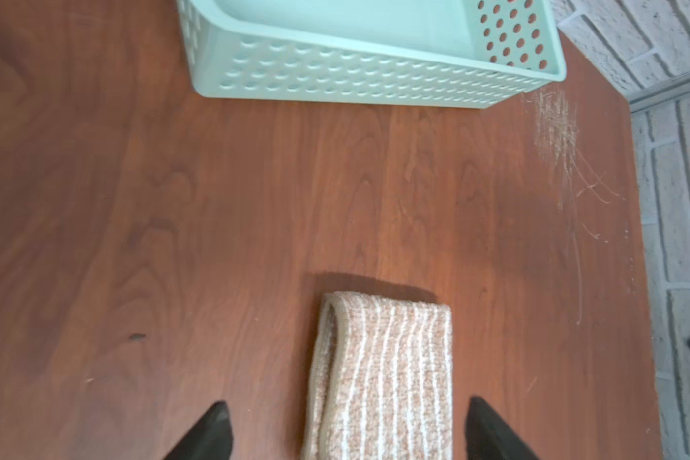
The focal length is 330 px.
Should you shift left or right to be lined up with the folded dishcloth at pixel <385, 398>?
right
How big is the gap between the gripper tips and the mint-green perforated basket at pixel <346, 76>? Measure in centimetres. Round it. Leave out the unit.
18
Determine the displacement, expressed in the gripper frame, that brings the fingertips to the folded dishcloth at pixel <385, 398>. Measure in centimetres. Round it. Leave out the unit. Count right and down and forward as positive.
[2, 12, 9]
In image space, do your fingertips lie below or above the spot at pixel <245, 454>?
Above.
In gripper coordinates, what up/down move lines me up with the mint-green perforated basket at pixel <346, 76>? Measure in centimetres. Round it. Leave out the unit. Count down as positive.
-7
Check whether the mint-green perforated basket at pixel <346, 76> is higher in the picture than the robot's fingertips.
Yes.
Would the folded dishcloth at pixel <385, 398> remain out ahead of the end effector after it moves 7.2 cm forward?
Yes.
